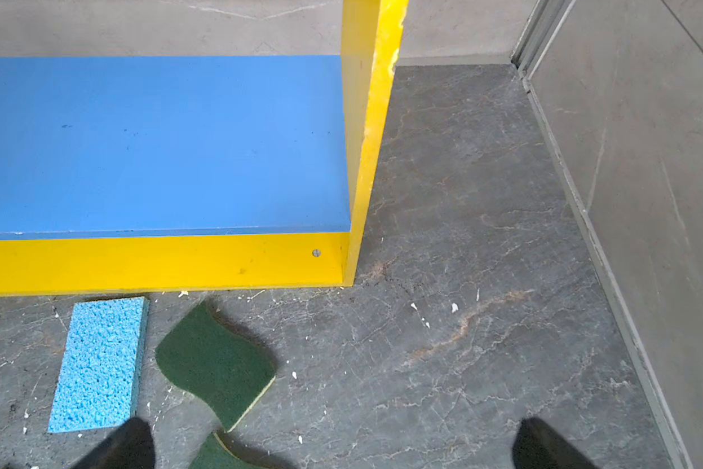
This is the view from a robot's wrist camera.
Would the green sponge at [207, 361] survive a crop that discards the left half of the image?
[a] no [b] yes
a
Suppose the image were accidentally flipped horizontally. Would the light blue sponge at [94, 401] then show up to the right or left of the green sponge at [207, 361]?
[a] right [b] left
a
